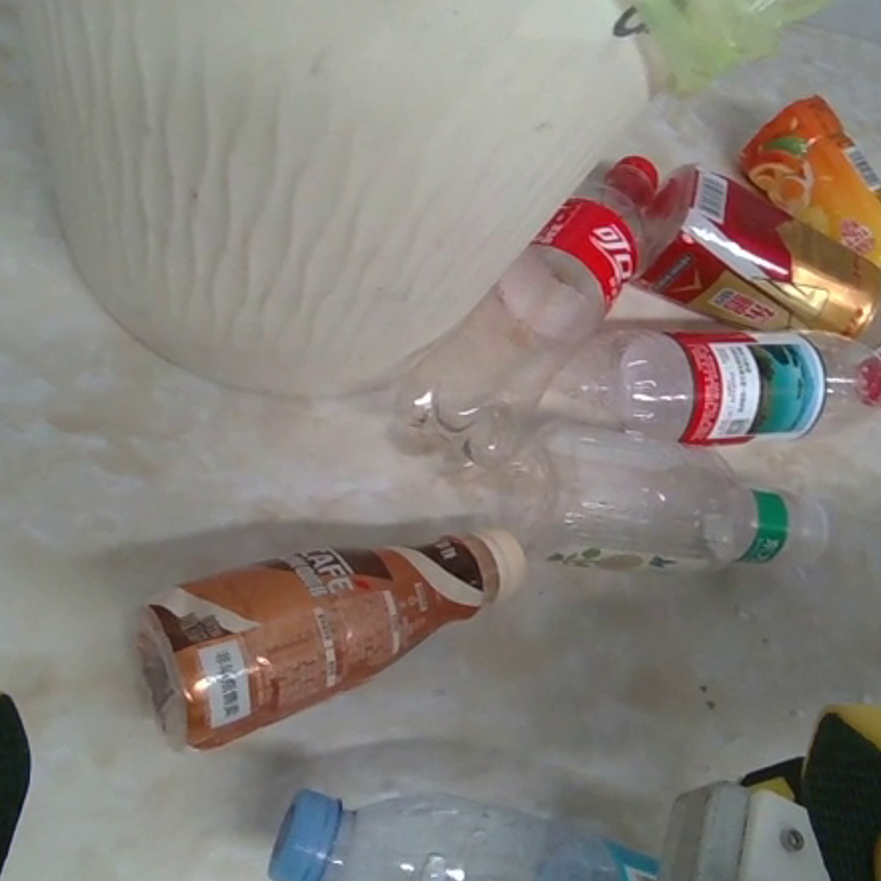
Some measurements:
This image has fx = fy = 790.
end effector to the brown bottle at (315, 633) axial:
15.4 centimetres.
the brown bottle at (315, 633) side relative to gripper (left/right):
Left.
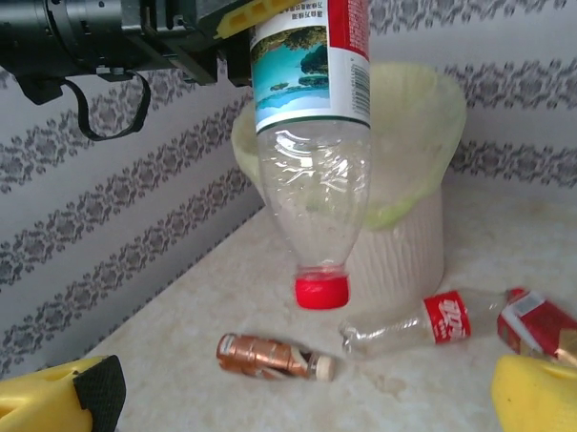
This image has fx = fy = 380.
end effector to the bottle at (314, 143) axial:
13.1 centimetres.
the cream bin at (405, 219) side relative to gripper (left/right):
Right.
